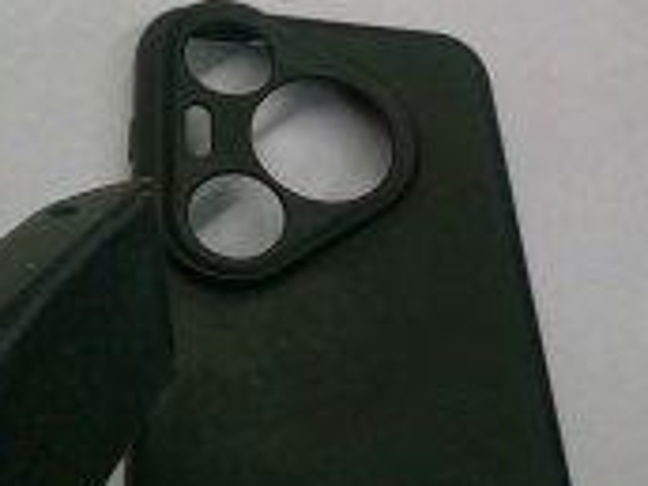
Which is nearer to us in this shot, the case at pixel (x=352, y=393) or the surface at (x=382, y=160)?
The case at pixel (x=352, y=393) is nearer.
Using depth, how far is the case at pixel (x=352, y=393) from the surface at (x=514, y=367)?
Roughly 3.2 centimeters.
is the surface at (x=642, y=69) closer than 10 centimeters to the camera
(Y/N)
N
